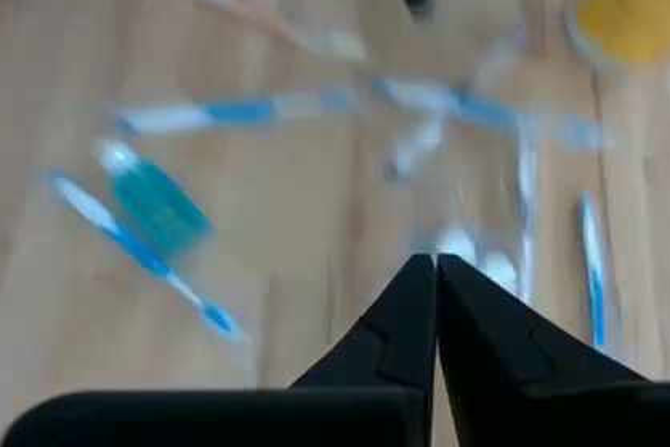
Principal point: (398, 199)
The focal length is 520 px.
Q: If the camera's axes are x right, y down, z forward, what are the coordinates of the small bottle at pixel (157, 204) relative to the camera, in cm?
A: (-17.4, 0.9, 38.2)
